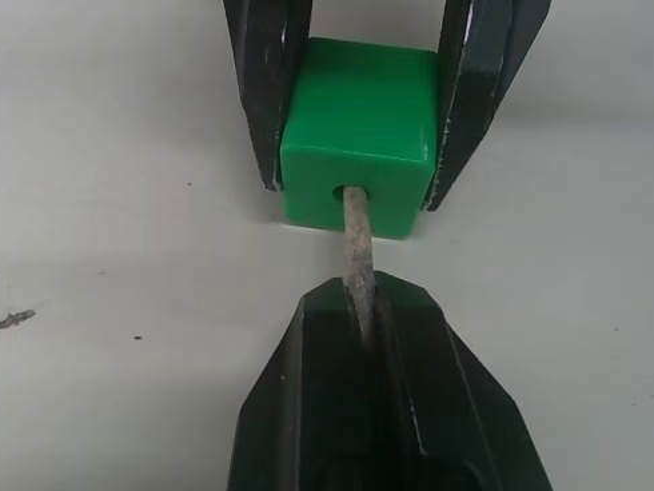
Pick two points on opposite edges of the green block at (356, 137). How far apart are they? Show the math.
Physical span ≈ 2.7 cm
Edges: (285, 129), (436, 147)
Span in pixels = sqrt((436 - 285)^2 + (147 - 129)^2) = 152 px
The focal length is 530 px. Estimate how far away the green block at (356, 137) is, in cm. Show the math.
Distance = focal length * physical span / span in pixels = 530 * 2.7 / 152 = 9.4 cm
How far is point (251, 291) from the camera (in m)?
0.108
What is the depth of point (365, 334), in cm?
8.3
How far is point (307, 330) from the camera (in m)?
0.075
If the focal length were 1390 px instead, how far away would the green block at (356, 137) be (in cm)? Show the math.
Distance = focal length * physical span / span in pixels = 1390 * 2.7 / 152 = 24.7 cm
